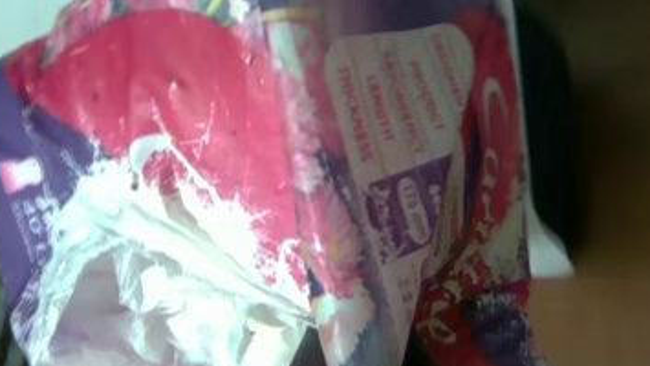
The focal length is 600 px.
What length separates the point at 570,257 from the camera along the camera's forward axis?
0.835ft

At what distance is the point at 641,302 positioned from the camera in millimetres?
231

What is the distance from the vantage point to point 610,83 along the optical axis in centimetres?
26.4

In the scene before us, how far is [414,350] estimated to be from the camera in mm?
78

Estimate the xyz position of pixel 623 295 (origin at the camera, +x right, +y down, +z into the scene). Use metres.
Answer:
(0.120, 0.045, 0.236)

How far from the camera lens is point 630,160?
24.8cm

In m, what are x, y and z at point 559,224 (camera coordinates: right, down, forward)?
(0.100, 0.017, 0.249)

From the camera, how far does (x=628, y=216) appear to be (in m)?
0.243

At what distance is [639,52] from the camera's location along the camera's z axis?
25.8cm

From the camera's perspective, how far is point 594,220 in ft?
0.829

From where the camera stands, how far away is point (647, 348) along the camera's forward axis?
0.739 ft

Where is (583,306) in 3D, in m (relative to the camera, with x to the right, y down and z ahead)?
(0.108, 0.051, 0.247)
